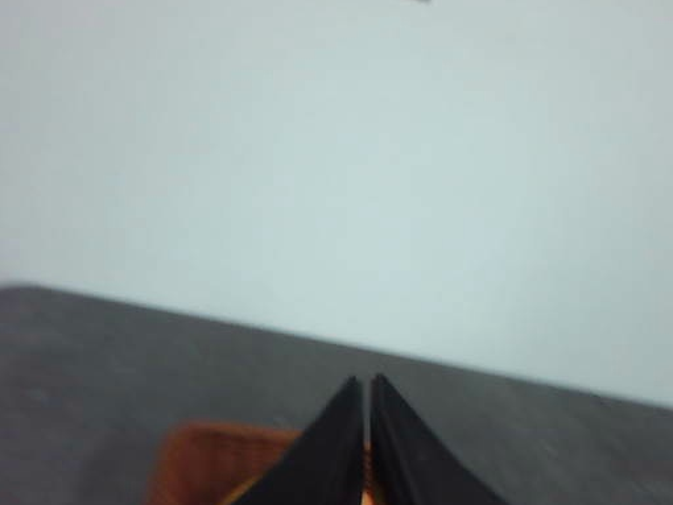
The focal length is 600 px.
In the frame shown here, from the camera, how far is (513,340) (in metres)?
0.85

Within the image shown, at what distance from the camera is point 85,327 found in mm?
707

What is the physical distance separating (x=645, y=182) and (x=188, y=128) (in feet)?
1.92

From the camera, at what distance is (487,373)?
86.9cm

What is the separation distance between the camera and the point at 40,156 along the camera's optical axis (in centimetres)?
70.0

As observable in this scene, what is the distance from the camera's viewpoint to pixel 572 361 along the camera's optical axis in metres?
0.87

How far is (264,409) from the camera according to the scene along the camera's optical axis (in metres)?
0.65

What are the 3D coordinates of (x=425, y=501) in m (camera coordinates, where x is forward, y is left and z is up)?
(0.076, -0.011, -0.032)

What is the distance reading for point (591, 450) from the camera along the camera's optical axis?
753 millimetres

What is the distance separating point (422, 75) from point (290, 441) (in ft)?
1.44

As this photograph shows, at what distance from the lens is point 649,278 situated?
2.714ft

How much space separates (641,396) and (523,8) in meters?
0.61

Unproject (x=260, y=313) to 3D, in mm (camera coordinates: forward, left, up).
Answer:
(803, 101, -81)

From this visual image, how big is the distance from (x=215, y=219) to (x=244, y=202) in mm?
42

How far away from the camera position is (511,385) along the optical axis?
0.85 m

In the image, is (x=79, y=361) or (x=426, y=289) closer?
(x=79, y=361)

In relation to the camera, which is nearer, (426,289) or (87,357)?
(87,357)

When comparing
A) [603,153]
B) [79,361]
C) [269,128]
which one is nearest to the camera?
[79,361]

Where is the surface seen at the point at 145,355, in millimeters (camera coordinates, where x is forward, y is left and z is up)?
(688, 214, -116)

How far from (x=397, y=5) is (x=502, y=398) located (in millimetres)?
522

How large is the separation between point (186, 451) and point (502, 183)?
496mm

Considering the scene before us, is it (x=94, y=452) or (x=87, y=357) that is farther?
(x=87, y=357)

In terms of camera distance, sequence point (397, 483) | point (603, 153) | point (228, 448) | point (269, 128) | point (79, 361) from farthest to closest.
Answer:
point (603, 153), point (269, 128), point (79, 361), point (228, 448), point (397, 483)
